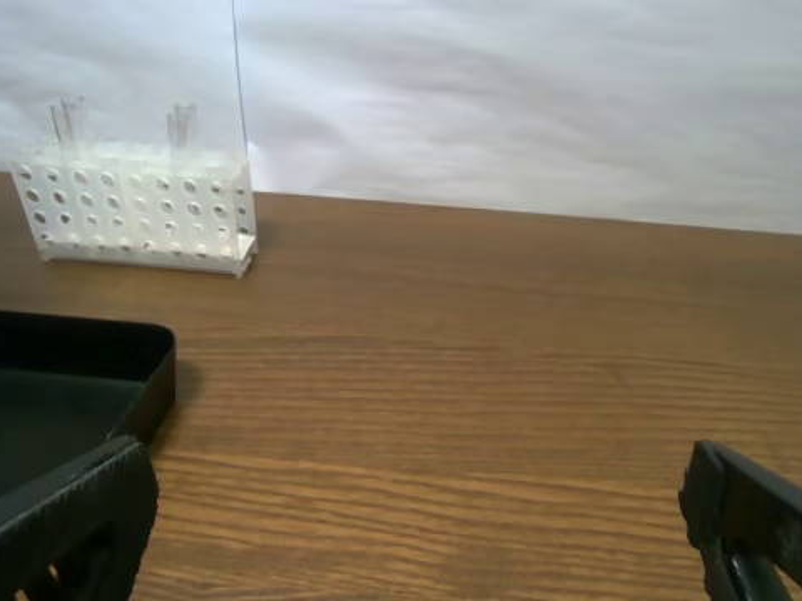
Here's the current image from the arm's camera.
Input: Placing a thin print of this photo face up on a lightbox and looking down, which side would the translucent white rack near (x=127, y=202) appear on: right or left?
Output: left
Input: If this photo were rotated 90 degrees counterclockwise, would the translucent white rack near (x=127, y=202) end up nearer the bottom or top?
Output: bottom
